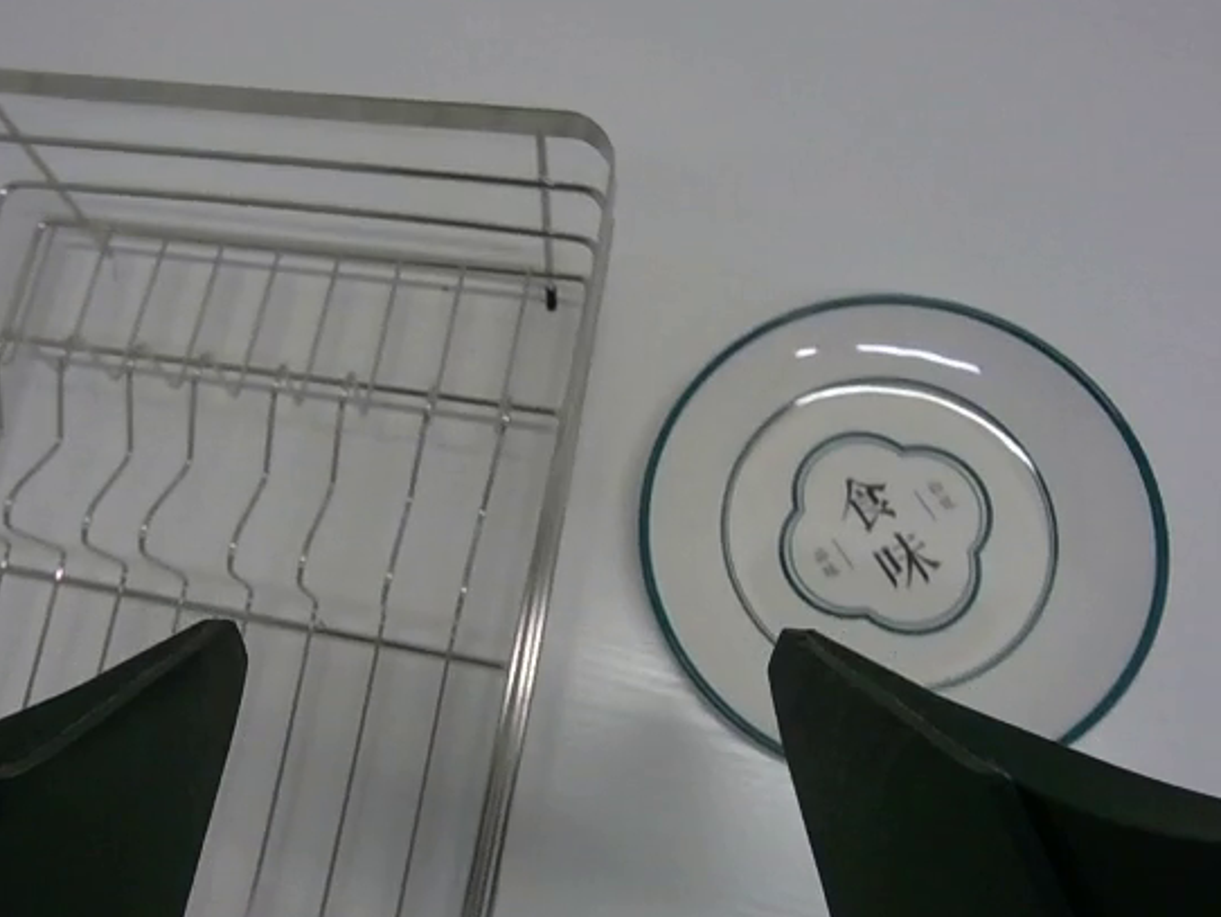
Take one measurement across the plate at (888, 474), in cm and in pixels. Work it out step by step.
Physical span ≈ 20.9 cm
Edges: (640, 530), (1164, 510)
Apparent span = √((1164 - 640)² + (530 - 510)²) = 524 px
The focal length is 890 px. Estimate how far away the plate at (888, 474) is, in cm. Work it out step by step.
Depth = focal length · physical span / apparent span = 890 · 20.9 / 524 = 35.5 cm
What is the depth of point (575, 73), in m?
0.439
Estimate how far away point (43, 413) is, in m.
0.438
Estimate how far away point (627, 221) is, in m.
0.417
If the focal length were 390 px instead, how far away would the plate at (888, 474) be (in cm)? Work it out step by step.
Depth = focal length · physical span / apparent span = 390 · 20.9 / 524 = 15.6 cm
